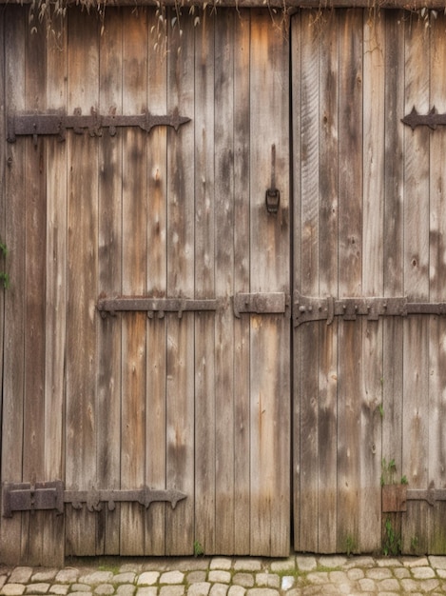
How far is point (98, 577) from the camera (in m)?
3.69
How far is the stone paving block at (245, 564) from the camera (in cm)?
380.7
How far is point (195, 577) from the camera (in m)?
3.67
